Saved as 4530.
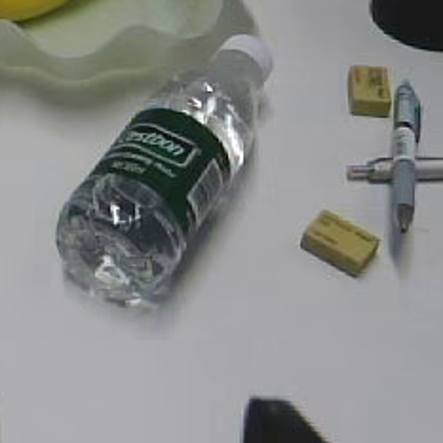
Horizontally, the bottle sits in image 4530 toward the left.
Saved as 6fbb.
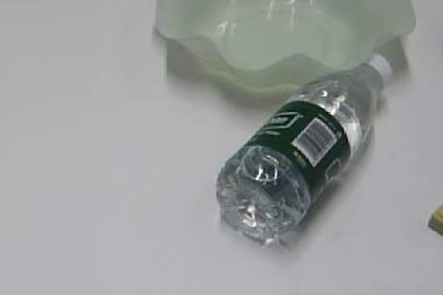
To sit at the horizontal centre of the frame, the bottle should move left.
